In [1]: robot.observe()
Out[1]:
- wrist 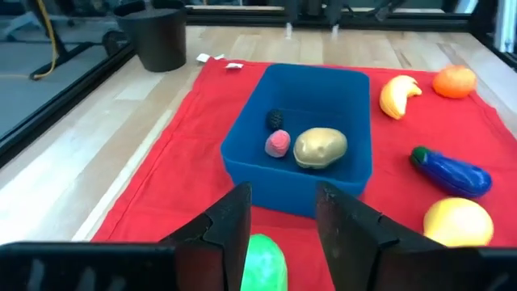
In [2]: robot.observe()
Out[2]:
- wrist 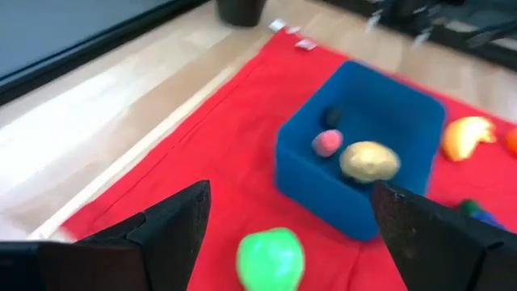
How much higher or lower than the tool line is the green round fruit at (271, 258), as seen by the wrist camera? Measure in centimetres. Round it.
8 cm down

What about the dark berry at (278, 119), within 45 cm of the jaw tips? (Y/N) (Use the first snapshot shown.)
Y

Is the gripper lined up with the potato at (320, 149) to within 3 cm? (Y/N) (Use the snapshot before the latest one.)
N

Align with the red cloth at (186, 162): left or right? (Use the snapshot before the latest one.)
Left

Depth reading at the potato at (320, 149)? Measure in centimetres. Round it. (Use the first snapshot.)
27 cm

